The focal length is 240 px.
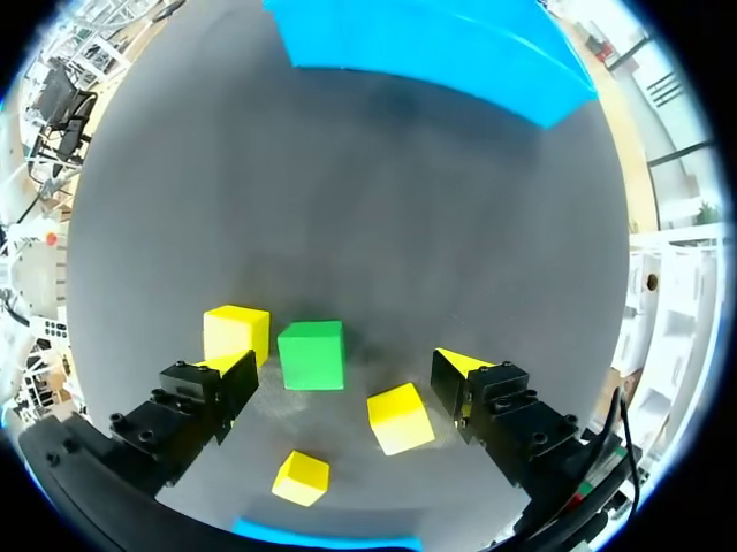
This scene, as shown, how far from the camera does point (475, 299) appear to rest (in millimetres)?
130

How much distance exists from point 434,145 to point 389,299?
0.097 metres

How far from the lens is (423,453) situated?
13.2cm

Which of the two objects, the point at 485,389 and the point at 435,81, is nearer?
the point at 485,389

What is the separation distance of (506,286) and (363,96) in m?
0.152

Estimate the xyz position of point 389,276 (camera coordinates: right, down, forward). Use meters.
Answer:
(0.019, 0.004, 0.132)

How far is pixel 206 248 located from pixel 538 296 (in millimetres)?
220

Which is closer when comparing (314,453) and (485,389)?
(485,389)

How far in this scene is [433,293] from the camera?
0.429ft

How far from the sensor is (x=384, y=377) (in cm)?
13.2

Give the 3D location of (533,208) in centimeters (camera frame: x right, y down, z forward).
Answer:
(11.9, -4.0, 12.6)

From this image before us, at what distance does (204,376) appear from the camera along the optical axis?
0.213 feet

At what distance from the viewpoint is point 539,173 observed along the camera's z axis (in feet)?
0.410

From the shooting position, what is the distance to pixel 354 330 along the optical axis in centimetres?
13.3

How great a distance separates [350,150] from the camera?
131 millimetres

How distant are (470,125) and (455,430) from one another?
20.7cm
